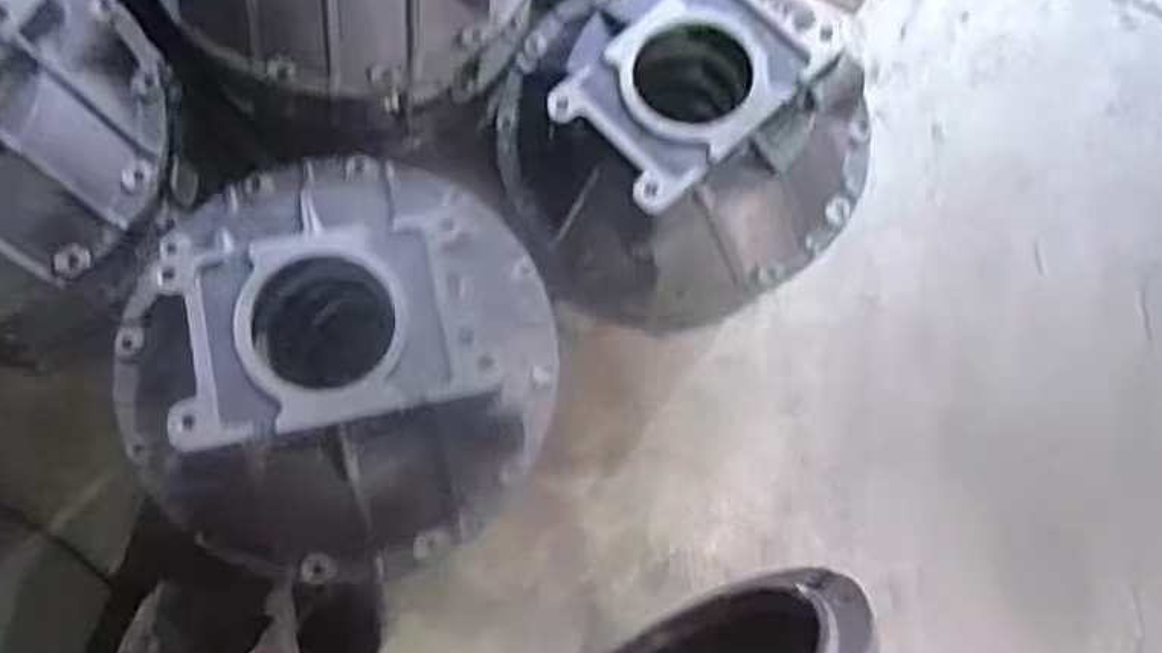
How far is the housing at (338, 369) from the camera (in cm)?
76.8
